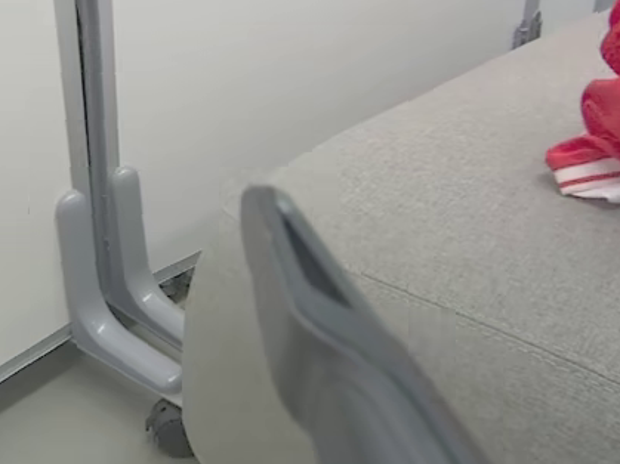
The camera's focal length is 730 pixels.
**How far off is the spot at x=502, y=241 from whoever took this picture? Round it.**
47 centimetres.

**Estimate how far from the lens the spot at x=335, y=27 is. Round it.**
105 centimetres.

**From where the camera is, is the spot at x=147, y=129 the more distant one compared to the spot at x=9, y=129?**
Yes.

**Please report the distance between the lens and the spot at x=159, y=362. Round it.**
79 centimetres.

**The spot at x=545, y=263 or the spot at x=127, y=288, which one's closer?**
The spot at x=545, y=263.

